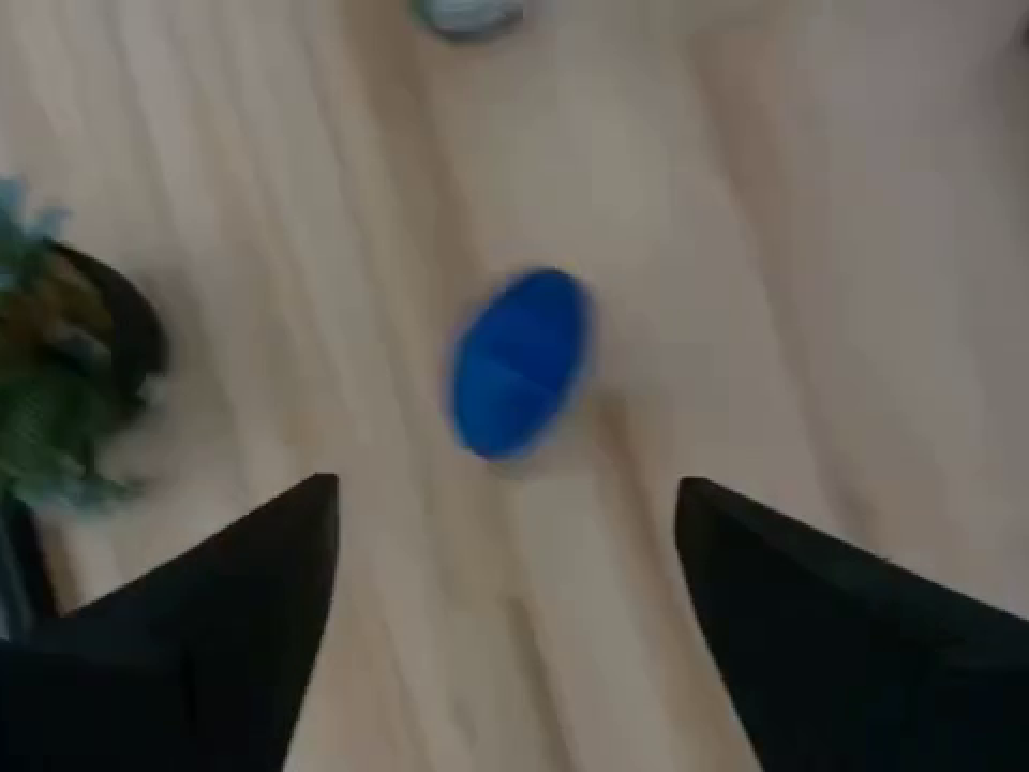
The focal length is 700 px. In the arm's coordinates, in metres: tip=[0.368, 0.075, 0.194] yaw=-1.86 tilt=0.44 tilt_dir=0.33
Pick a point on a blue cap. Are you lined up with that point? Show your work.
Blue cap: pixel (519, 391)
Spot straight below the gripper: (608, 439)
Gap right in the picture ≈ -0.022 m
Gap up in the picture ≈ 0.020 m
Picture right, in the arm's axes = (cos(yaw), sin(yaw)) = (cos(-1.86), sin(-1.86)) = (-0.285, -0.958)
Picture up, in the arm's axes = (-sin(yaw), cos(yaw)) = (0.958, -0.285)
Move = gap right · picture right + gap up · picture up = -0.022 · (-0.285, -0.958) + 0.020 · (0.958, -0.285) = (0.025, 0.015) m
New position = tip + move = (0.368, 0.075) + (0.025, 0.015) = (0.393, 0.090) m
Distance to move = √(0.025² + 0.015²) = 0.029 m
Lined up (within 0.02 m)? 0.029 ≥ 0.02, so no
